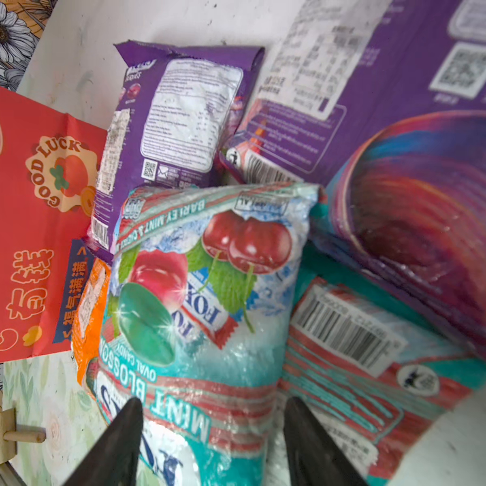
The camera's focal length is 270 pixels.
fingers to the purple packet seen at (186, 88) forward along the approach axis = 13.1 cm
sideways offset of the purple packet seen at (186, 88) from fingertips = 1.4 cm left
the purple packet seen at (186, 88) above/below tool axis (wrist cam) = 9.9 cm up
